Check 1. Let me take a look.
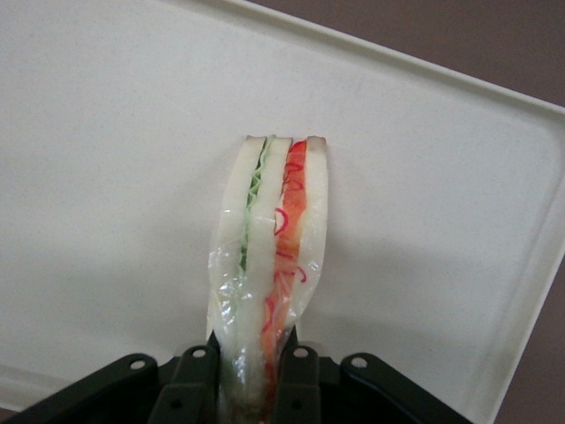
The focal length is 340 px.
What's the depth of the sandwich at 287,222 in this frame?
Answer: approx. 6.0 inches
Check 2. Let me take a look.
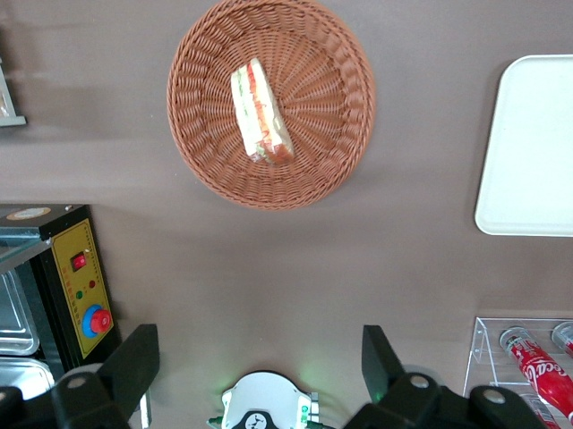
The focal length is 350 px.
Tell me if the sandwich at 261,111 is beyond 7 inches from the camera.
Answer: yes
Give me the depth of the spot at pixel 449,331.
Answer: approx. 25.2 inches
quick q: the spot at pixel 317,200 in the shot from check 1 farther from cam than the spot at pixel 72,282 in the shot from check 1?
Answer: no
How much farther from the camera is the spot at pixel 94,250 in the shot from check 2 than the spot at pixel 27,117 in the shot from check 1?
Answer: 17.2 inches
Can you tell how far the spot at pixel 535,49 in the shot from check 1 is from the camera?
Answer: approx. 7.7 inches
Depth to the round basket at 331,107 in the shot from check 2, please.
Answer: approx. 20.3 inches
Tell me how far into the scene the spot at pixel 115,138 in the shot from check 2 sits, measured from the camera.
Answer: approx. 22.6 inches
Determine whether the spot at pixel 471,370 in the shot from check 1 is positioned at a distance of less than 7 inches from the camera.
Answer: no
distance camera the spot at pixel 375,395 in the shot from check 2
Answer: approx. 4.8 inches
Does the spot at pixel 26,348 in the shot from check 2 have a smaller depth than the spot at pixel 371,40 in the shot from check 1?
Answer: no
